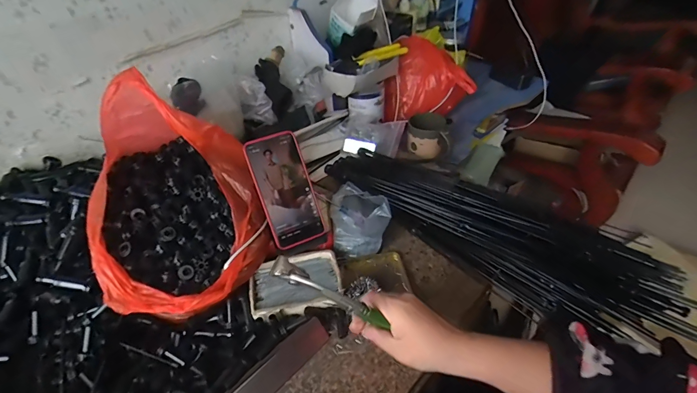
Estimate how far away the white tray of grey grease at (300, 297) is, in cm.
49.2
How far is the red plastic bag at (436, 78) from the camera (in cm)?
87.0
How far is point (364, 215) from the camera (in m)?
0.545
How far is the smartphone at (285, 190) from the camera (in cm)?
49.9
